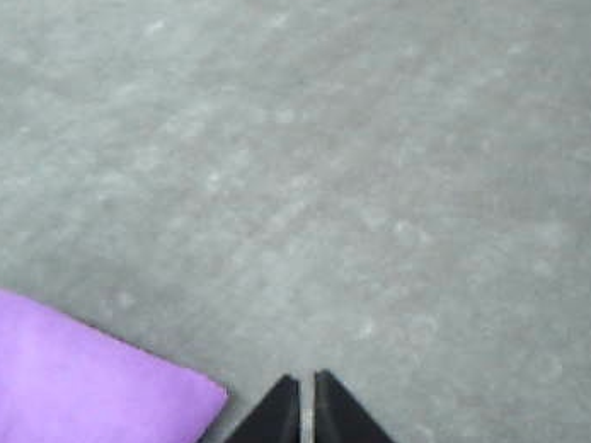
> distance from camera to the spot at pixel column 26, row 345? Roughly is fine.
0.35 m.
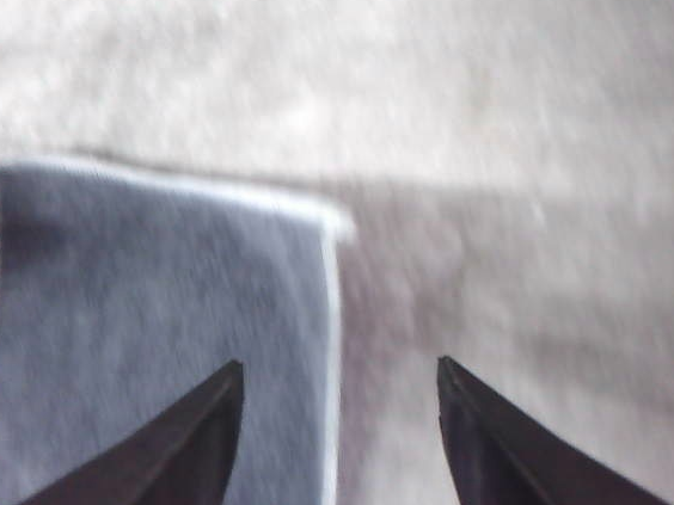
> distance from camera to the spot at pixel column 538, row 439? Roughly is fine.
0.09 m.
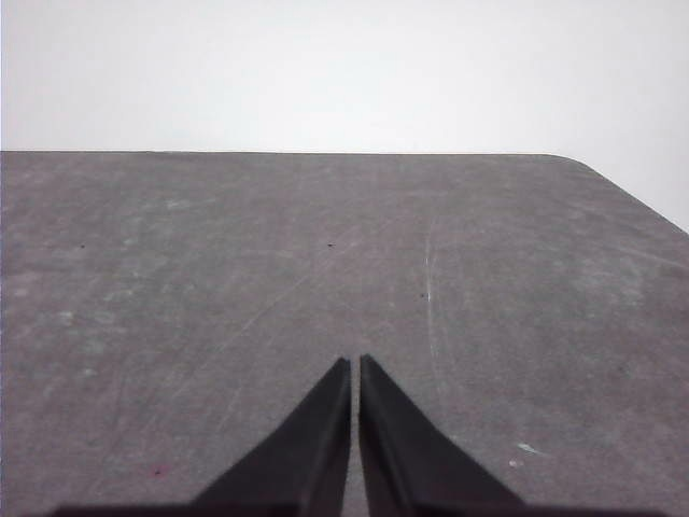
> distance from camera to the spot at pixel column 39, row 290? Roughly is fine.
0.38 m.
